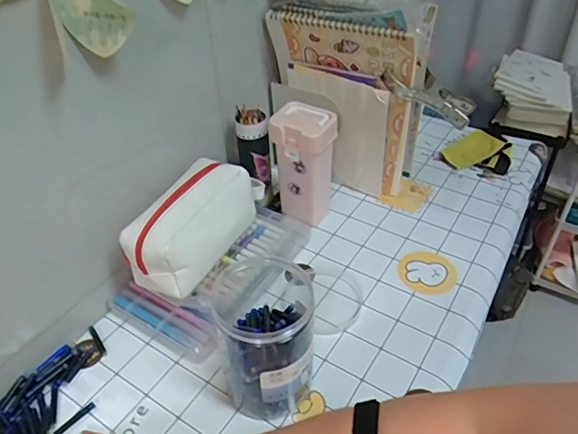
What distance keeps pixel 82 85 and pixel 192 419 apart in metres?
0.372

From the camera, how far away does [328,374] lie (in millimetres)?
555

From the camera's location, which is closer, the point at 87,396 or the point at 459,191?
the point at 87,396

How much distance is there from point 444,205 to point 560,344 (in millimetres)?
1072

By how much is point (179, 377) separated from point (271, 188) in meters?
0.333

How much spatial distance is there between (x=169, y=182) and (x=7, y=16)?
0.293 m

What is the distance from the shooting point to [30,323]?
0.545m

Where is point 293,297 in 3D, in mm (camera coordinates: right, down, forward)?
(6, 106, 621)

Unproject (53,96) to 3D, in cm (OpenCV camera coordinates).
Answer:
(-23.0, -11.7, 46.1)

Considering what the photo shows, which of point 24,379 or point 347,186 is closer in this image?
point 24,379

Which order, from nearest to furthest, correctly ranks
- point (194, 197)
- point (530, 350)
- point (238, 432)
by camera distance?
point (238, 432)
point (194, 197)
point (530, 350)

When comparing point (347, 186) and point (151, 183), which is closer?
point (151, 183)

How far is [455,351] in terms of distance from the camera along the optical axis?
574 millimetres

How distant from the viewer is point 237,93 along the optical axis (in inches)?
27.75

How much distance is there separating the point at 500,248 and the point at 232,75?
18.61 inches

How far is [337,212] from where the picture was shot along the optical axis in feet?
2.552

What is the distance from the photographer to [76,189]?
52.7 centimetres

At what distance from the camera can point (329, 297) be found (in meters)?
0.637

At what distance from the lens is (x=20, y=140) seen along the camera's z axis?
0.449 meters

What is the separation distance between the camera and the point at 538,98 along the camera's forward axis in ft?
4.308

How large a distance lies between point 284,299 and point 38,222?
308 millimetres

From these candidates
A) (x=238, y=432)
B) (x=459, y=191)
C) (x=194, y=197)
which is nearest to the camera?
(x=238, y=432)

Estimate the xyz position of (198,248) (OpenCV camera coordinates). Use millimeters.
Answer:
(-106, 37, 554)
